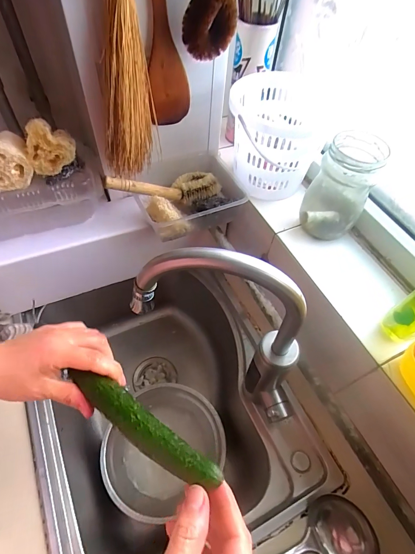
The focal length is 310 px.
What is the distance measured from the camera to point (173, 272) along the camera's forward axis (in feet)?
2.766

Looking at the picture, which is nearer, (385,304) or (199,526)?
(199,526)

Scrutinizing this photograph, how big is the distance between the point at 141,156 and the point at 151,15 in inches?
7.09

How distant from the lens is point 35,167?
471 millimetres

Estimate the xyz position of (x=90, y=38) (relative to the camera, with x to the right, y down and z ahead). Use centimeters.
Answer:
(-24.1, -49.0, 63.8)

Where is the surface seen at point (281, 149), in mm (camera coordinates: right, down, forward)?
(112, -194, 472)

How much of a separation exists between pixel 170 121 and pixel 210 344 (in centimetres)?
55.4

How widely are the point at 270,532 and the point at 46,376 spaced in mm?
396

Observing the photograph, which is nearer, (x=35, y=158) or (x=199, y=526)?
(x=199, y=526)

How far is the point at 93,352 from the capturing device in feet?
1.046

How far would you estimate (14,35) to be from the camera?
53.2 centimetres

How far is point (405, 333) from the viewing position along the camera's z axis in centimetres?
41.0

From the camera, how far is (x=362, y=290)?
1.558ft

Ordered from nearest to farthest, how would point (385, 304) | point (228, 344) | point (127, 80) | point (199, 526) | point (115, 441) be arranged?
point (199, 526), point (127, 80), point (385, 304), point (115, 441), point (228, 344)

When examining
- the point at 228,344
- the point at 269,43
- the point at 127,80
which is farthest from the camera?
the point at 228,344

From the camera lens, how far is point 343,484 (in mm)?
489

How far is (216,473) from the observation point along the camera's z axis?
0.774 ft

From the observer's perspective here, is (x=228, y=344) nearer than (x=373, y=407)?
No

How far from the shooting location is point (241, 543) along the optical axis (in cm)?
21.2

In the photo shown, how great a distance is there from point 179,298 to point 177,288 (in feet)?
0.101

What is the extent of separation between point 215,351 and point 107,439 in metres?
0.327

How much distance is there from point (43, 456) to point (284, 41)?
32.02 inches

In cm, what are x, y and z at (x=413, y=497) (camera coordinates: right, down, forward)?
(29.7, 31.8, 44.7)
